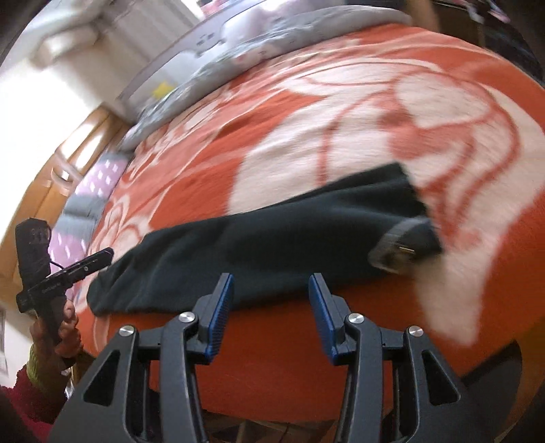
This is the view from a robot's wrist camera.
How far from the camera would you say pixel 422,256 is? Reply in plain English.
Pixel 422,256 has a depth from the camera of 140 millimetres.
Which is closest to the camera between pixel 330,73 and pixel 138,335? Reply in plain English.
Between pixel 330,73 and pixel 138,335, the lens is nearest to pixel 138,335.
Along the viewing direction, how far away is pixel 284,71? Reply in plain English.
The camera's distance to pixel 284,71 comes out to 569 millimetres.
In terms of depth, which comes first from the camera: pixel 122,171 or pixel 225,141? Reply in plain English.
Between pixel 122,171 and pixel 225,141, the one closer to the camera is pixel 225,141.
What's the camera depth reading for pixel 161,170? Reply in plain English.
Pixel 161,170 lies at roughly 620 millimetres from the camera.
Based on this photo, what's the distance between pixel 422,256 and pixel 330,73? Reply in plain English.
Pixel 422,256 and pixel 330,73 sit about 490 millimetres from each other.
